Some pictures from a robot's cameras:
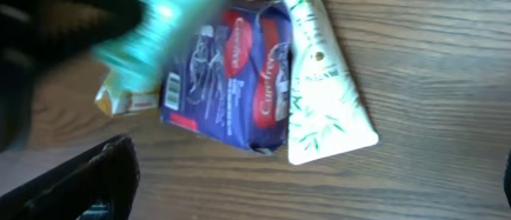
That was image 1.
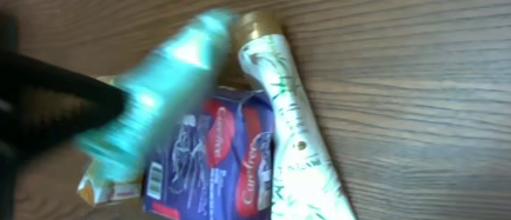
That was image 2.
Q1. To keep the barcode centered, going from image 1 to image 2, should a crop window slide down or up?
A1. down

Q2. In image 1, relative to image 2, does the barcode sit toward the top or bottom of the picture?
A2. top

